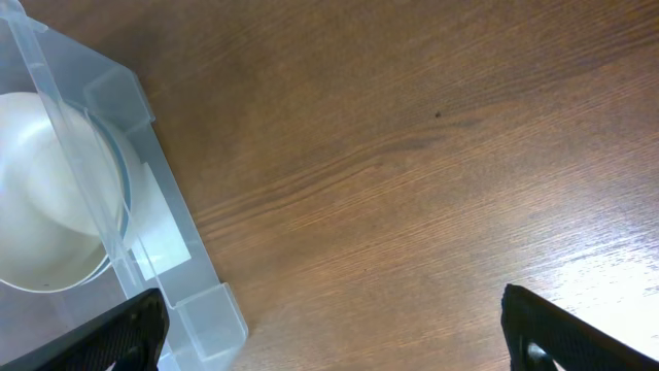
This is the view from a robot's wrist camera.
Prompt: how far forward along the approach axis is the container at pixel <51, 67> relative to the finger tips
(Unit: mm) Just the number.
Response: 208

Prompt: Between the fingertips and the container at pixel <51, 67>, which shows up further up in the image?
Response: the container at pixel <51, 67>

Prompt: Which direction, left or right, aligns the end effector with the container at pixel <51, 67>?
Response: left

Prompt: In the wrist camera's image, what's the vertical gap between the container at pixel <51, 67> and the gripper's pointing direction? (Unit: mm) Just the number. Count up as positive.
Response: +46

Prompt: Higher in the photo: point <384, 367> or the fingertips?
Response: the fingertips

